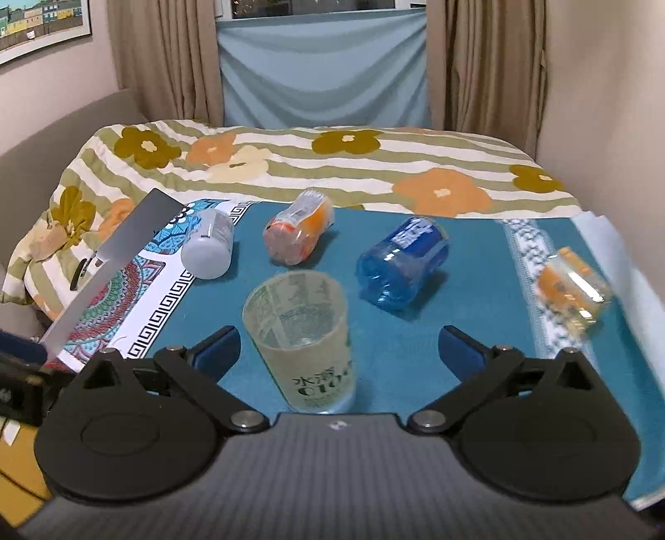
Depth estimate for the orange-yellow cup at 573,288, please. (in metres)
0.237 m.
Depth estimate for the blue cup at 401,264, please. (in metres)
0.267 m.
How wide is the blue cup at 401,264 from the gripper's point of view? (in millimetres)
56 mm.
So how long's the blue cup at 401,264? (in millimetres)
102 mm.
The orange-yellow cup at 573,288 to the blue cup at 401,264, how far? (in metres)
0.180 m.
